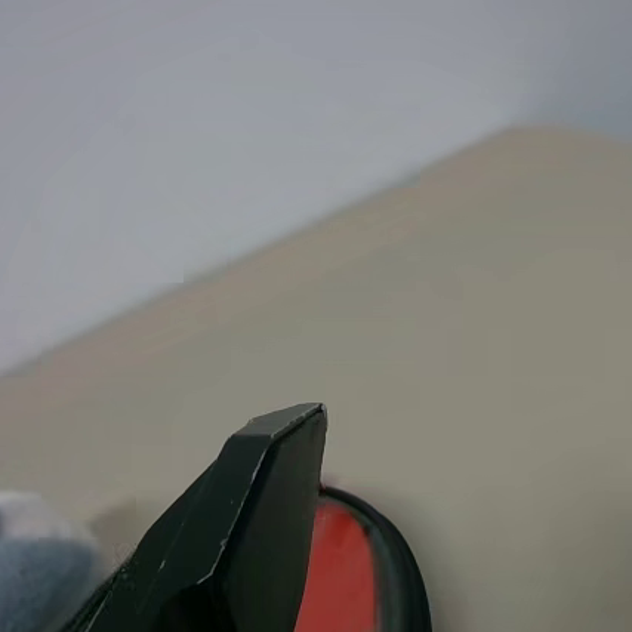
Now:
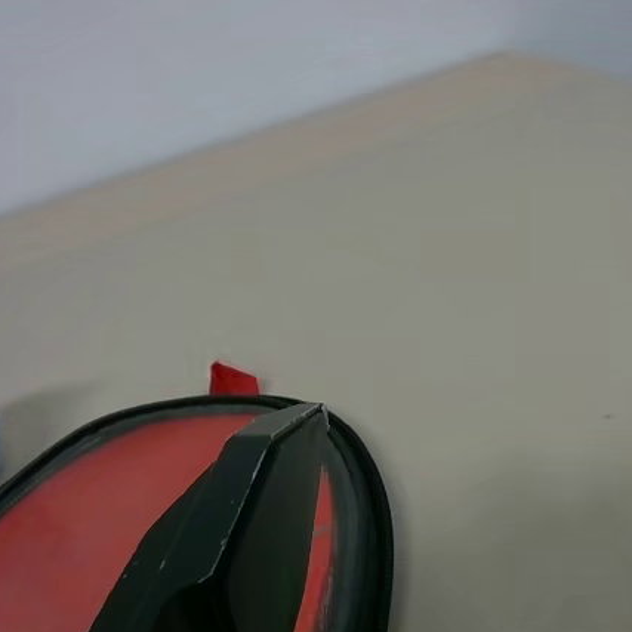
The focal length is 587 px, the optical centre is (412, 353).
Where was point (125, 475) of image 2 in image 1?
hidden
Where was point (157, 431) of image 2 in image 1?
hidden
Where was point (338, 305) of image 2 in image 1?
[379, 393]
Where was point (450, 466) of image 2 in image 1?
[491, 544]
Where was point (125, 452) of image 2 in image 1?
hidden
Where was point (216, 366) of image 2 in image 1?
hidden
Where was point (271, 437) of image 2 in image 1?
on the gripper
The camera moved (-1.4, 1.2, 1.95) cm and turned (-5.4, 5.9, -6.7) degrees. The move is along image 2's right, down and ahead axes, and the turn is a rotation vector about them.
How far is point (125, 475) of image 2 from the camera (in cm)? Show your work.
Match in image 1: hidden, so can't triangulate
Estimated depth ≈ 21.7 cm
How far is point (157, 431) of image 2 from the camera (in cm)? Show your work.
Match in image 1: hidden, so can't triangulate
Estimated depth ≈ 23.0 cm
